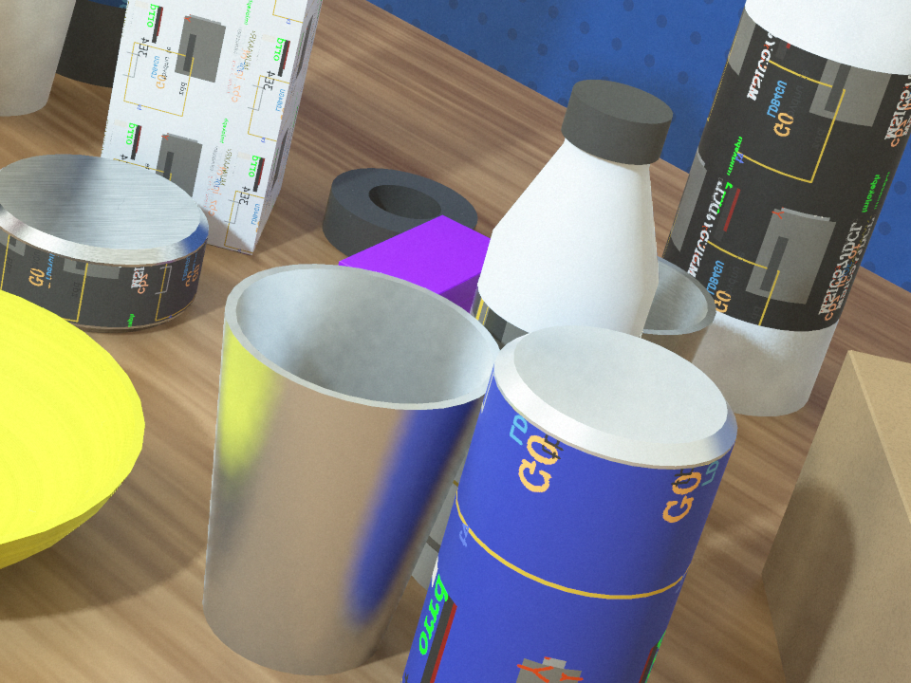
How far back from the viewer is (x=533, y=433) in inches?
19.02

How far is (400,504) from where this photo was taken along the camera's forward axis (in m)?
0.531

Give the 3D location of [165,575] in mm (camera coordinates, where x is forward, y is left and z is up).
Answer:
(588, 88, -71)

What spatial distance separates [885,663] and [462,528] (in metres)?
0.126

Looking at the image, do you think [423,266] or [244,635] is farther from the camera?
[423,266]

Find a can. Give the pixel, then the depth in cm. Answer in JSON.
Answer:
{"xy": [99, 242], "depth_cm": 69.1}

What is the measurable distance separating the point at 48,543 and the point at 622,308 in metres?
0.177

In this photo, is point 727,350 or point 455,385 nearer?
point 455,385

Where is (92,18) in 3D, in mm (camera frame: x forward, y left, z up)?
(888, 167, 149)

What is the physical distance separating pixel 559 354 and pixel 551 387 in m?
0.019

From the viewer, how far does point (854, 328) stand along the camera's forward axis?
87.3cm

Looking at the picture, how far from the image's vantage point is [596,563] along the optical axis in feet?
1.610

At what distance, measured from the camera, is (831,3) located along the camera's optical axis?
2.284 ft

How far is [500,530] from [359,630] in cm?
8.1

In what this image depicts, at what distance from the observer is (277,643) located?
0.555m

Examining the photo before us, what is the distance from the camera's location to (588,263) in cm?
55.6

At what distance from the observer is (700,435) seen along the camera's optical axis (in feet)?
1.603
